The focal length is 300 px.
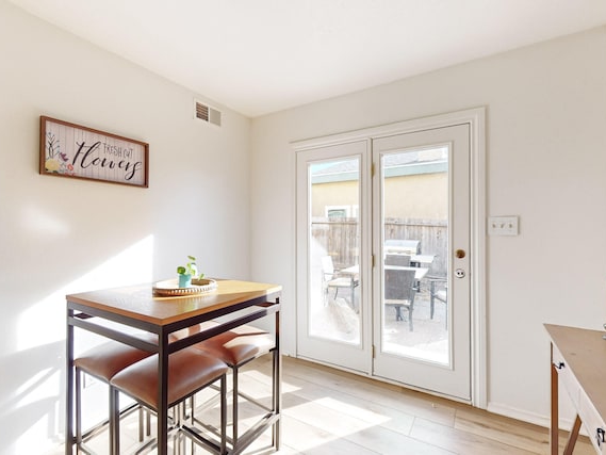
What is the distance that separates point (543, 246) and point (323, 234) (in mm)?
1635

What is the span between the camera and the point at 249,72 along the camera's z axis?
2326 millimetres

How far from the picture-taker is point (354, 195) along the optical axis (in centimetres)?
262

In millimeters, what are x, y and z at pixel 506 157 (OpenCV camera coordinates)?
(1358, -469, 1958)

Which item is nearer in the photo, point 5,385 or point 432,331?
point 5,385

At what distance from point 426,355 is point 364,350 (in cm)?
50

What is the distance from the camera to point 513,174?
1936mm

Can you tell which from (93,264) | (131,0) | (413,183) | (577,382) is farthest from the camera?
(413,183)

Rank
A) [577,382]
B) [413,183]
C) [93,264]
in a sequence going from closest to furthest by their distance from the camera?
1. [577,382]
2. [93,264]
3. [413,183]

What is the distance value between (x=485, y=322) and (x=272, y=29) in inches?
92.7

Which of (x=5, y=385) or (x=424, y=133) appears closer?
(x=5, y=385)

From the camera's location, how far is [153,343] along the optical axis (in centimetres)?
119

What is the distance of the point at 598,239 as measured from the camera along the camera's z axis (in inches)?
67.6

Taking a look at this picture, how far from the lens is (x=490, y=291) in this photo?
2.02 meters

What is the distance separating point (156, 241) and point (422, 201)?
206 cm

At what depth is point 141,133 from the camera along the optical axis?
2.23m

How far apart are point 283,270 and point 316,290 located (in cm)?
40

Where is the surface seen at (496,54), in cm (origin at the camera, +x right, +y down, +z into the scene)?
(132, -117, 200)

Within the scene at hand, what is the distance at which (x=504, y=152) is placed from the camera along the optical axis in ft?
6.45

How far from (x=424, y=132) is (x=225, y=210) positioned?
6.22ft

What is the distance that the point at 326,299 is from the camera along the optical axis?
2789mm

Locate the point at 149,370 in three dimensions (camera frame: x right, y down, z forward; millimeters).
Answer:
(-645, 601, 1283)

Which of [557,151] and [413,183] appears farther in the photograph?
[413,183]
